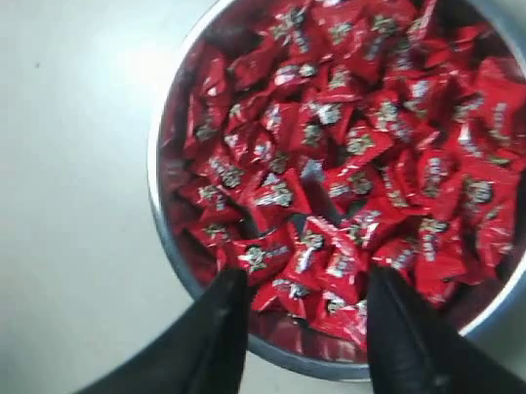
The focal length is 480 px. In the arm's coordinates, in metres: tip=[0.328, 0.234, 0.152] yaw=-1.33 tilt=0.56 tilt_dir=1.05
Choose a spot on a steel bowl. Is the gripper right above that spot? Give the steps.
Steel bowl: pixel (304, 351)
Spot straight below the gripper: (418, 241)
Error right in the picture ≈ -0.059 m
Error up in the picture ≈ -0.063 m
Picture right, in the arm's axes = (cos(yaw), sin(yaw)) = (cos(-1.33), sin(-1.33)) = (0.238, -0.971)
Picture up, in the arm's axes = (-sin(yaw), cos(yaw)) = (0.971, 0.238)
Move = error right · picture right + error up · picture up = -0.059 · (0.238, -0.971) + (-0.063) · (0.971, 0.238) = (-0.075, 0.042) m
New position = tip + move = (0.328, 0.234) + (-0.075, 0.042) = (0.253, 0.276) m
Distance to move = √((-0.075)² + 0.042²) = 0.086 m
Lined up (within 0.02 m)? 0.086 ≥ 0.02, so no
